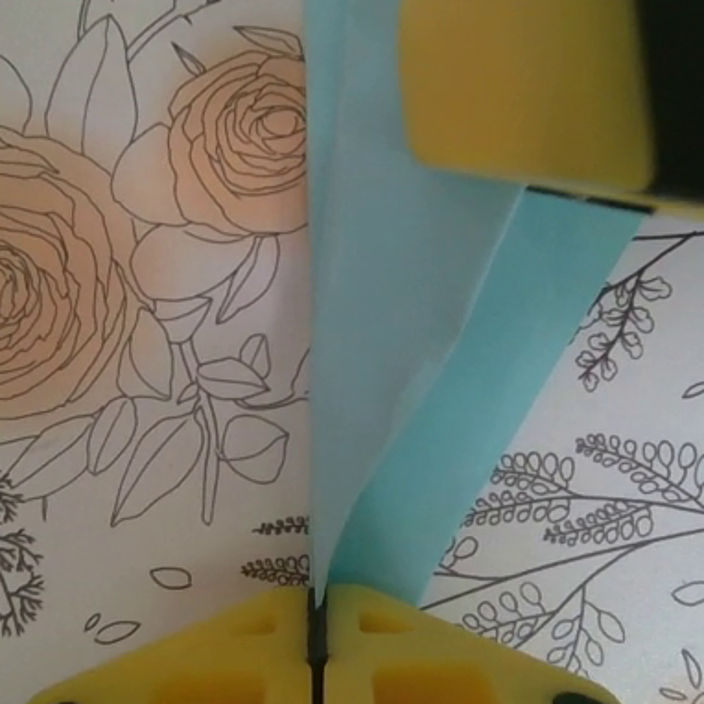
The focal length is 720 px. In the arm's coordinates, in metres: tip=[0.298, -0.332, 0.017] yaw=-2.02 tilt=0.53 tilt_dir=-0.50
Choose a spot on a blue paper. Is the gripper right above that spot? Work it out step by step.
Blue paper: pixel (391, 376)
Spot straight below the gripper: (318, 614)
Error right in the image ≈ 0.011 m
Error up in the image ≈ 0.031 m
Image right, in the arm's axes = (cos(yaw), sin(yaw)) = (cos(-2.02), sin(-2.02)) = (-0.434, -0.901)
Image up, in the arm's axes = (-sin(yaw), cos(yaw)) = (0.901, -0.434)
Move = error right × image right + error up × image up = 0.011 × (-0.434, -0.901) + 0.031 × (0.901, -0.434) = (0.023, -0.023) m
Goal = tip + move = (0.298, -0.332) + (0.023, -0.023) = (0.321, -0.355) m
Length of the move = √(0.023² + (-0.023)²) = 0.033 m
Lined up (within 0.02 m)? 0.033 ≥ 0.02, so no
